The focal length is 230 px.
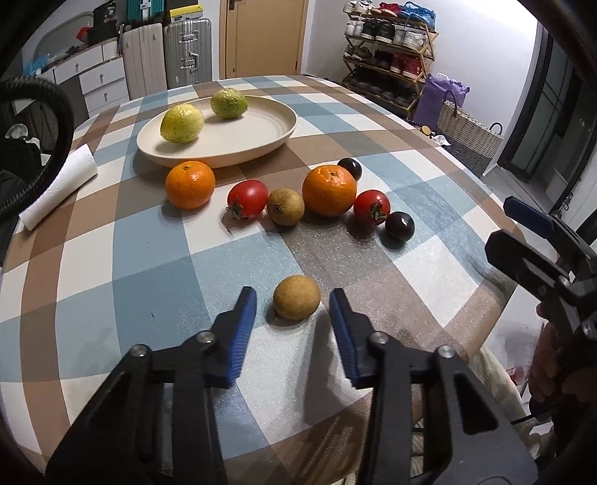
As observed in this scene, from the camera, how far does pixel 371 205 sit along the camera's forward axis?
16.2 centimetres

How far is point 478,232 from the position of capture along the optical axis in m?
0.197

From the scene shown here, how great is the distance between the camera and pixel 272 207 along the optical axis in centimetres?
16.2

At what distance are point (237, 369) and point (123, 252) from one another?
0.138m

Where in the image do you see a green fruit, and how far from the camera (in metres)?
(228, 103), 0.264 metres

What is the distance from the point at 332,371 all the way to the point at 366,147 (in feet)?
0.869

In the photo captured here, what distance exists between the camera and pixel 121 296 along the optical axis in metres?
0.122

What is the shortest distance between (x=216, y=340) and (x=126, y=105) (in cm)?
60.6

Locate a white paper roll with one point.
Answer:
(56, 187)

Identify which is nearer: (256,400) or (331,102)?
(256,400)

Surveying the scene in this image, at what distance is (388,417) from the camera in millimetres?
42

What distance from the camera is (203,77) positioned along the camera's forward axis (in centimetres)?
132.2

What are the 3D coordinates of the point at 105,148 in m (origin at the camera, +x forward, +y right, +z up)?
(0.247, -0.288, 0.131)

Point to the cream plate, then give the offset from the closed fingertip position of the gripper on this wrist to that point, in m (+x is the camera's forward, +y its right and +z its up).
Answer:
(258, 131), offset (0.140, -0.044, 0.166)

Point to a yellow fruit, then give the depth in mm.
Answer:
(182, 123), 207 mm

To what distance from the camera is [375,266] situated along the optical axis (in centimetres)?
15.9

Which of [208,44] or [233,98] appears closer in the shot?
[233,98]

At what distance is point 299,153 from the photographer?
24.8cm

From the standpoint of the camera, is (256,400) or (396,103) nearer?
(256,400)

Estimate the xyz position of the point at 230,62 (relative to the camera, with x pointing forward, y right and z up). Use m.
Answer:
(1.723, -0.615, 1.676)

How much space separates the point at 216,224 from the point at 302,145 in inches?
5.95

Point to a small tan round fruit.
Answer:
(297,297)
